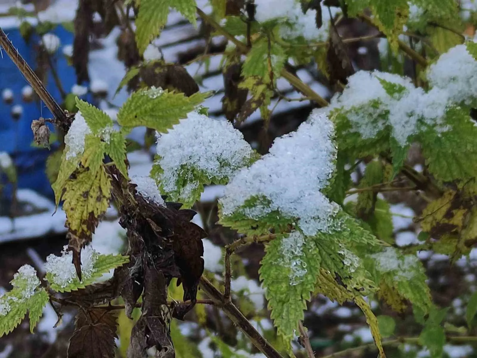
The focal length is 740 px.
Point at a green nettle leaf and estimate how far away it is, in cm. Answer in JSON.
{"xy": [289, 279], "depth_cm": 34.7}
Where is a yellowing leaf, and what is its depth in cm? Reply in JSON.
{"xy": [86, 201], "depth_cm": 33.0}
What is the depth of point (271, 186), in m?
0.356
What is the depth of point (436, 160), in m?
0.415
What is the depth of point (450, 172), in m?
0.417
